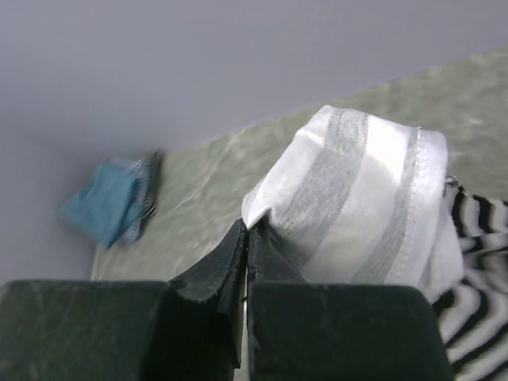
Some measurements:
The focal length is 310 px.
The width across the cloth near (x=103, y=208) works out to 18 cm.
